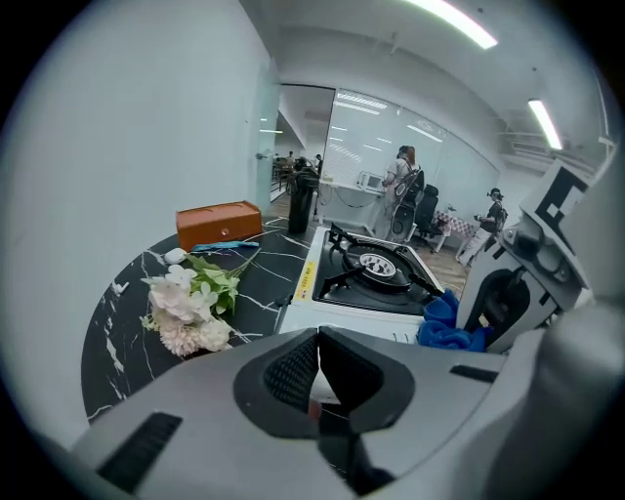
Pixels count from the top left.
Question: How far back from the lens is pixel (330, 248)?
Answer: 0.28 m

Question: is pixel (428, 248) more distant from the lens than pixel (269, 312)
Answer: yep

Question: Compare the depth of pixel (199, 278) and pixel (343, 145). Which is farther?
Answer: pixel (343, 145)

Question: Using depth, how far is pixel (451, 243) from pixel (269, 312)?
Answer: 4.23 m

